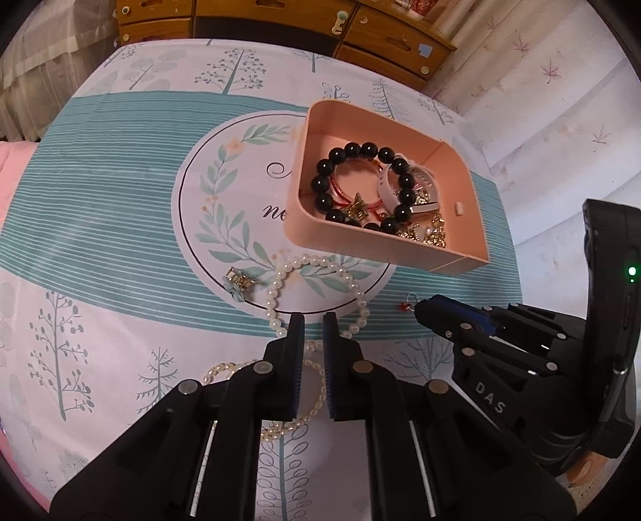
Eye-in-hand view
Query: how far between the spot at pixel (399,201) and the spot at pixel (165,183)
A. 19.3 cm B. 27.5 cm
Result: A.
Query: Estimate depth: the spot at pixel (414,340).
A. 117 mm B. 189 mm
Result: B.
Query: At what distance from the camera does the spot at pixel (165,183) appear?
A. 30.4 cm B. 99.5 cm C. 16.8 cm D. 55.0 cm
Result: C.
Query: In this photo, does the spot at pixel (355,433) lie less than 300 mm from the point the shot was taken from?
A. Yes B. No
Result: A.
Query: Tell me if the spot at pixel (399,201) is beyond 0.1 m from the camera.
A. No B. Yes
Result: B.
